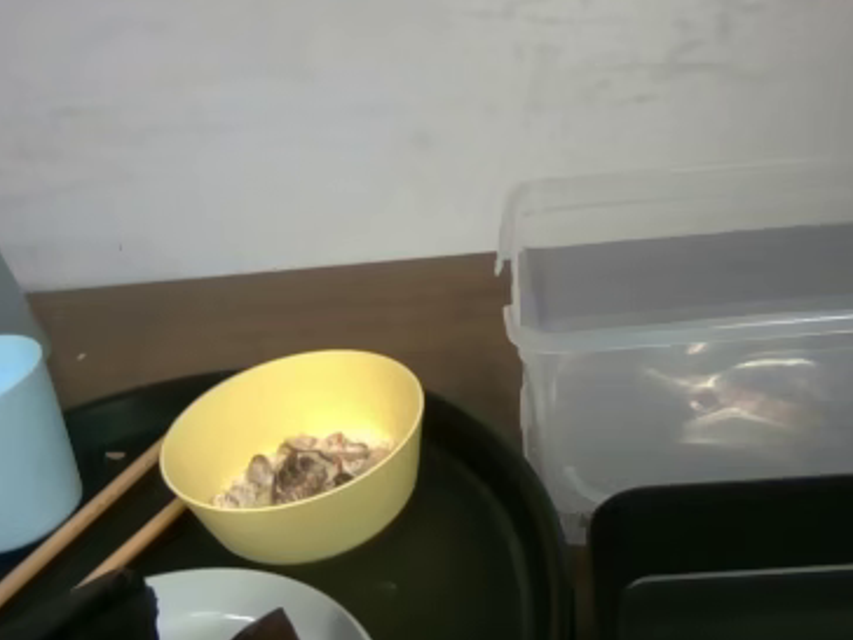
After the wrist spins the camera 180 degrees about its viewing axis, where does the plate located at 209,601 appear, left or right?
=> right
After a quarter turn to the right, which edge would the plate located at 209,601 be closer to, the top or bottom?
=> top
